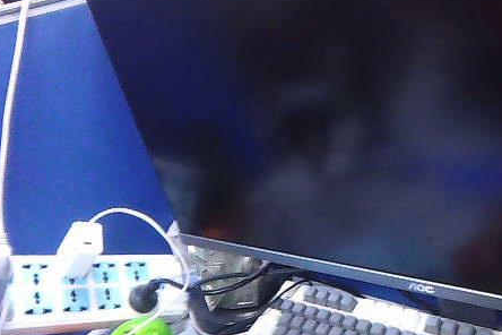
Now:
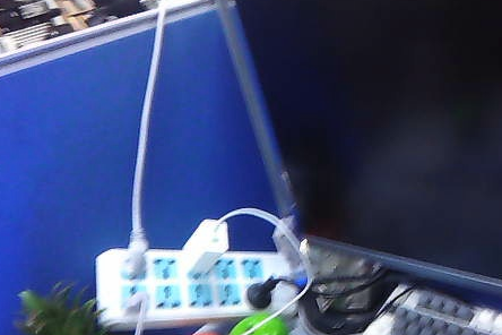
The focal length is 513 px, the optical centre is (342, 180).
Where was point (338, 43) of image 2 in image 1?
[186, 30]
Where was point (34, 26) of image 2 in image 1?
out of view
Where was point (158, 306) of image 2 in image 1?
[27, 312]
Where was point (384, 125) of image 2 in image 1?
[240, 113]
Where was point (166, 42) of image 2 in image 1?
[31, 36]
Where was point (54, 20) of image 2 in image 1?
out of view
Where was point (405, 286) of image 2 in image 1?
[295, 280]
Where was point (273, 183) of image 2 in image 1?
[162, 183]
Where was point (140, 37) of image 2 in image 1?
[0, 30]
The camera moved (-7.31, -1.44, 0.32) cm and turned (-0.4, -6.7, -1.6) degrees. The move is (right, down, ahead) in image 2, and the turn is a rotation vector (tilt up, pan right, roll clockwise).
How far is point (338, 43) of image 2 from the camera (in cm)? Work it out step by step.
In image 1: (186, 30)
Lens distortion: small
With the camera's turn undone = (186, 30) rotated by (0.4, 6.7, 1.6) degrees = (253, 27)
Parallax in x = 253 − 338 = -85 px
Pixels from centre = 253 − 342 = -89 px
Depth = (focal length × move right − pixels from centre × move ahead) ÷ parallax = (513 × (-7.31) − (-89) × 0.32) ÷ (-85) = (-3750.03 − (-28.48)) ÷ (-85) = -3721.55 ÷ (-85) = 43.8 cm
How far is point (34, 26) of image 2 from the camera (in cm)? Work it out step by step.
In image 1: out of view, so can't triangulate
Depth ≈ 544.1 cm
